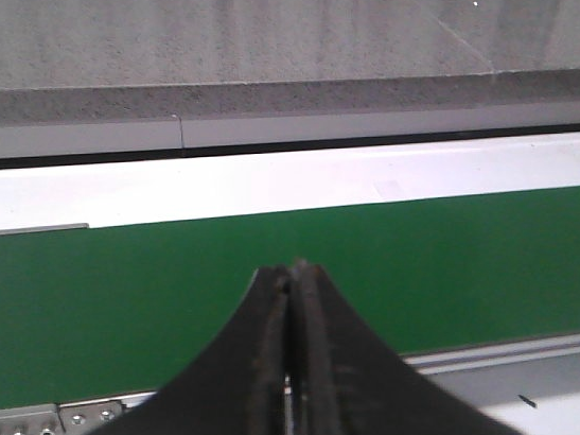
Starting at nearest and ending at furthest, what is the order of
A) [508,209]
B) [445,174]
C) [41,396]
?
[41,396] → [508,209] → [445,174]

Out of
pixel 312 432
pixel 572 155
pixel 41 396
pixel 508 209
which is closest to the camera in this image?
pixel 312 432

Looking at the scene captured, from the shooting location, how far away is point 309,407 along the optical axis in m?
0.077

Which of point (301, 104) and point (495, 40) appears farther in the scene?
point (495, 40)

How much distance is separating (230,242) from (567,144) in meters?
0.494

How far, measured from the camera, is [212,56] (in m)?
0.613

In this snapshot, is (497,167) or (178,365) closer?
(178,365)

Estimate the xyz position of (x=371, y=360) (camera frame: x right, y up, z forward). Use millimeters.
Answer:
(12, -21, 79)

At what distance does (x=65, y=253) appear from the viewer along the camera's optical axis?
39.4 centimetres

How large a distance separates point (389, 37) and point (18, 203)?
0.491 meters

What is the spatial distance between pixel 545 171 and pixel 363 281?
0.361 m

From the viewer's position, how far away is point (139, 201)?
21.71 inches

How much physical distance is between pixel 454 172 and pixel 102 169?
1.342ft

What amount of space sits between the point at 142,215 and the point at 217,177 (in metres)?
0.098

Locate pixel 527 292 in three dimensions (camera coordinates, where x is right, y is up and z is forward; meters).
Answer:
(0.168, -0.053, 0.378)

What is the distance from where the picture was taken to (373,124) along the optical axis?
0.639 meters

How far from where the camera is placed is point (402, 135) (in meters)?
0.658

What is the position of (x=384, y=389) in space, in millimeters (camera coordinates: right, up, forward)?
(12, -23, 71)

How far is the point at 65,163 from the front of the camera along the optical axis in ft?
1.981

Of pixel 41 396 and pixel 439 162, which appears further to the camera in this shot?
pixel 439 162

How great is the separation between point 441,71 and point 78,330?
18.69 inches

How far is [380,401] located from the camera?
68mm

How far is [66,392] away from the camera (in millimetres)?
308
